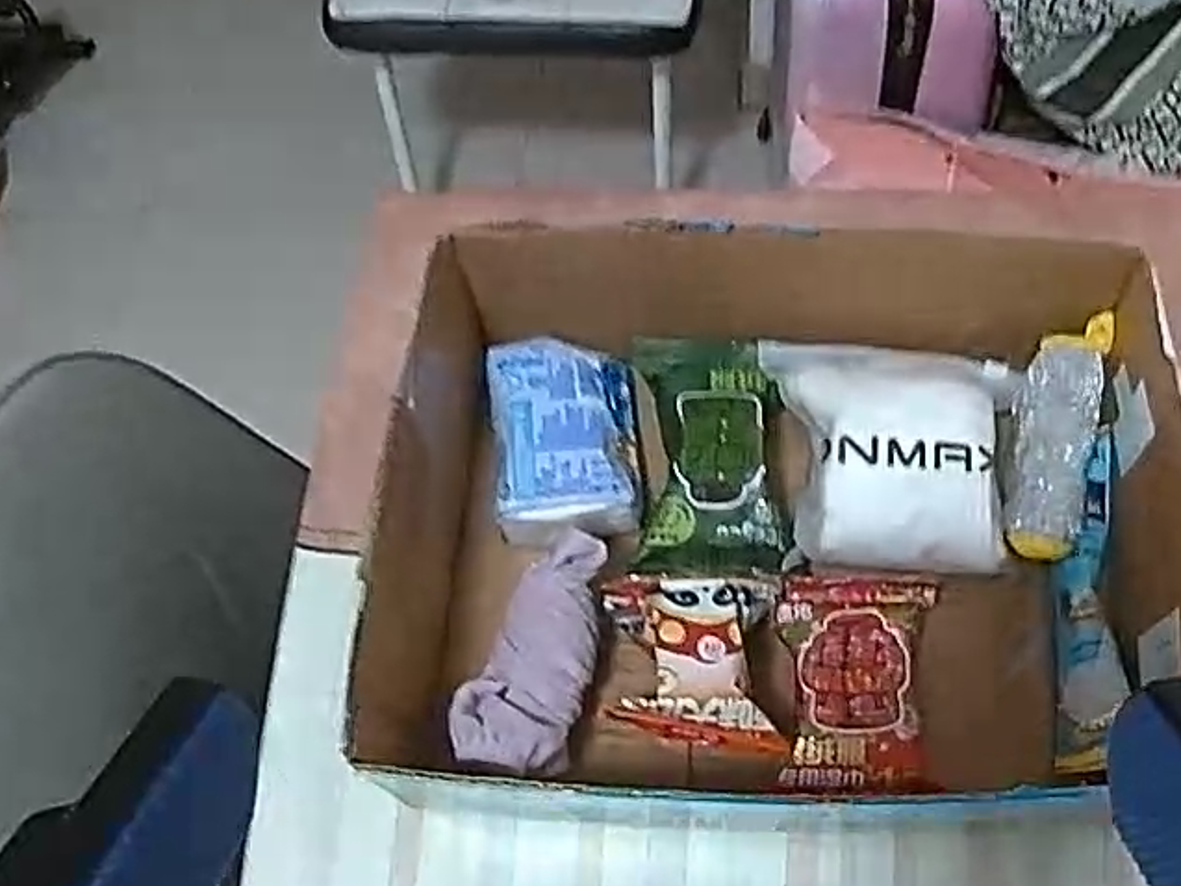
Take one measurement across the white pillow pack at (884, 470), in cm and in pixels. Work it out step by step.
Physical span ≈ 10.6 cm
Endpoints: (878, 569), (892, 351)
Span in the image = √((892 − 878)² + (569 − 351)²) = 218 px
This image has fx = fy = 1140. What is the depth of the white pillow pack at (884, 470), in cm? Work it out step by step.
Depth = focal length × physical span ÷ span in the image = 1140 × 10.6 ÷ 218 = 55.4 cm
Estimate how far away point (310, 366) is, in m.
1.487
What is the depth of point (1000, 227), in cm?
65.4
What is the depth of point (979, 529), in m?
0.503
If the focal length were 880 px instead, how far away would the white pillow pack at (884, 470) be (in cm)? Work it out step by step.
Depth = focal length × physical span ÷ span in the image = 880 × 10.6 ÷ 218 = 42.8 cm
